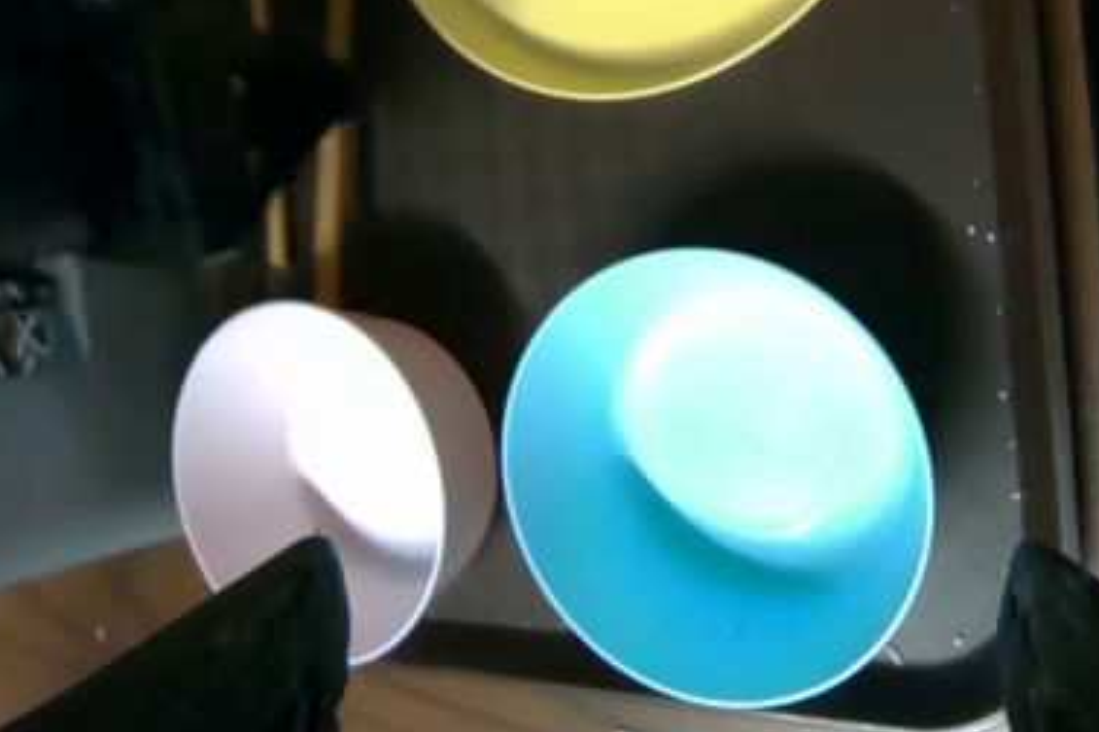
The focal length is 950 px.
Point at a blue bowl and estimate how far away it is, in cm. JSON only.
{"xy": [718, 485], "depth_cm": 28.5}
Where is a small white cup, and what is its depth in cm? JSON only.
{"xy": [330, 430], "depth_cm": 35.0}
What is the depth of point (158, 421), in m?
0.356
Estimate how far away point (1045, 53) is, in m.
0.246
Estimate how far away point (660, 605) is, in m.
0.272
